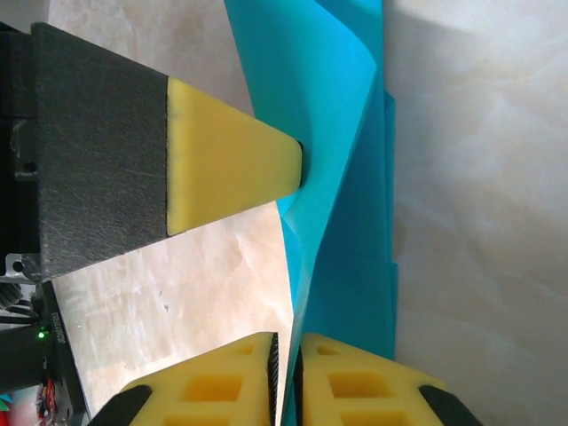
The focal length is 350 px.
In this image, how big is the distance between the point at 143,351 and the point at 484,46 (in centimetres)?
22.8

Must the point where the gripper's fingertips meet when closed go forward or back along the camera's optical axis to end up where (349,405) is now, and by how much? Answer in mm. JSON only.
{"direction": "back", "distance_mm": 35}

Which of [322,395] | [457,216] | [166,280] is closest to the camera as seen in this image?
[322,395]

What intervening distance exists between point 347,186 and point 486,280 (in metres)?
0.04

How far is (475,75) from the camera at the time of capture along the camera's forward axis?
0.08m

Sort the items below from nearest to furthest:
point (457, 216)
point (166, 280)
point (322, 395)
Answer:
point (322, 395), point (457, 216), point (166, 280)

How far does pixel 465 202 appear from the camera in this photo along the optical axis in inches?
3.21

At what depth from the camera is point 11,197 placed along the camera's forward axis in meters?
0.09

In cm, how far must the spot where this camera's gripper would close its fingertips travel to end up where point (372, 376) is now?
3.0

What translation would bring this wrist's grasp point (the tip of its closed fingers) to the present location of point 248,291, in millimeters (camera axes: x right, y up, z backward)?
(-15, 5, -47)

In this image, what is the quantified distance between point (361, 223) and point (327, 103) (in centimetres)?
3.4

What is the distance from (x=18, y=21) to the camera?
44.7cm

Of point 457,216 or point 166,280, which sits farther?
point 166,280

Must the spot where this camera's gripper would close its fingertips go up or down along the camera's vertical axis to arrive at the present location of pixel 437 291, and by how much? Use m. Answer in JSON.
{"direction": "up", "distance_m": 0.017}

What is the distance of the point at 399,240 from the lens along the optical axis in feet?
0.31

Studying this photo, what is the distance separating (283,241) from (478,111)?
72 millimetres

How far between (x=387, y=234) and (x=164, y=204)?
0.188 feet

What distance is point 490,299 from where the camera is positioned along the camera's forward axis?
3.05 inches

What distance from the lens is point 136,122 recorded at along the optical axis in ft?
0.25

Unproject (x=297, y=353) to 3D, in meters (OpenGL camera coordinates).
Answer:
(0.003, -0.030, -0.077)

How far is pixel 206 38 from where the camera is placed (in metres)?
0.16

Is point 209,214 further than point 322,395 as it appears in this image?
Yes

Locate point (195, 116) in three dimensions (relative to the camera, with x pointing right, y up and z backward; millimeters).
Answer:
(-20, 22, -78)

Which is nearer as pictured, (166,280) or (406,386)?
(406,386)

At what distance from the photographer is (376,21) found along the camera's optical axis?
9.5 cm

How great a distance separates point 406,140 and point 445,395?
6.0 cm

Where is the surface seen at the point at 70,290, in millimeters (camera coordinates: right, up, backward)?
(-214, -74, -347)
